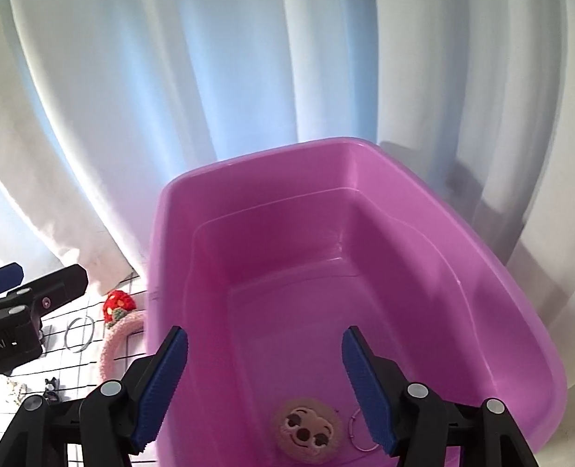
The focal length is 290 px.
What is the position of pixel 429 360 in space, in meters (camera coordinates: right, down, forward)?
(0.157, 0.132, 0.262)

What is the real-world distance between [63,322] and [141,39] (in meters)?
0.469

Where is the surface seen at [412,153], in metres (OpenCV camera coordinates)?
(0.168, -0.110, 0.351)

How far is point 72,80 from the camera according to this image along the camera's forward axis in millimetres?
207

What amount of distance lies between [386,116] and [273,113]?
0.145m

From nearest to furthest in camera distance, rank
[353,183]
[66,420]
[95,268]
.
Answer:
1. [66,420]
2. [353,183]
3. [95,268]

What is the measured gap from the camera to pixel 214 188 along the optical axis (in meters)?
0.317

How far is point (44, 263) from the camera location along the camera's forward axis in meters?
0.382

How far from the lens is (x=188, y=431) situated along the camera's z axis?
131mm

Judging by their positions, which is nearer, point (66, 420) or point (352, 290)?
point (66, 420)

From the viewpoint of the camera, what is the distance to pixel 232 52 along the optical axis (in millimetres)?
291

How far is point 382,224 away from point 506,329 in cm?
19.3

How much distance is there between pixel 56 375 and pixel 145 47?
48.4 centimetres

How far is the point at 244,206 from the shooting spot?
13.46 inches

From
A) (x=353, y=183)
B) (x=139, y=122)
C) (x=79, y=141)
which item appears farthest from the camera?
(x=353, y=183)

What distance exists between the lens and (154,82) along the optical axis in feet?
0.864

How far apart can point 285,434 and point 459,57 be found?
472 mm

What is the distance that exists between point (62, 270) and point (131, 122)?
0.234 metres

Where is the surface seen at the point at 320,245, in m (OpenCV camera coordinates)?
(0.048, 0.016, 0.411)

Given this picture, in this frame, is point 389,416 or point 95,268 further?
point 95,268

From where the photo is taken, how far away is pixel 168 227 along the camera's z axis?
246 mm

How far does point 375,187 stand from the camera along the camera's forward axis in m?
0.323

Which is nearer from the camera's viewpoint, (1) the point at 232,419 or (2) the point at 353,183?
(1) the point at 232,419
